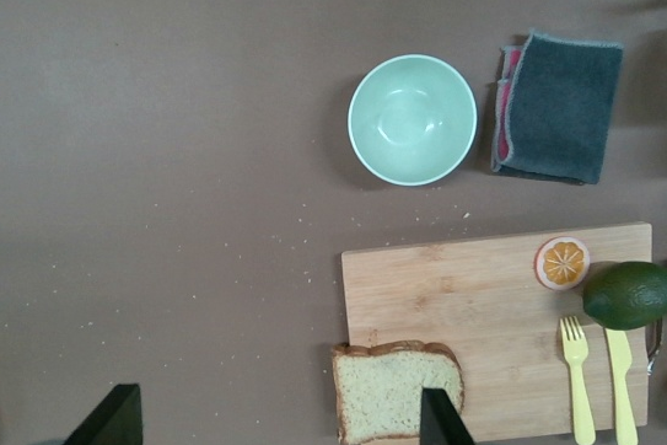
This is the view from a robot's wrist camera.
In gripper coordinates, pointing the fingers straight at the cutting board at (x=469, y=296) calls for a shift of 18.1 centimeters right and 5.8 centimeters down.
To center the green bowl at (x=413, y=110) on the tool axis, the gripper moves 11.1 centimeters right and 13.8 centimeters up.
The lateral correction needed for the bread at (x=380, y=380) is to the right.
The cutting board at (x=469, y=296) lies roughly 39.4 centimeters from the fingertips.
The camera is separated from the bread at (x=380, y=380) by 51.6 centimeters.
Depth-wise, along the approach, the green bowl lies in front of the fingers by 32.9 centimeters.
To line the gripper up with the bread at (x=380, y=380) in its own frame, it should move 8.3 centimeters right and 14.8 centimeters down.
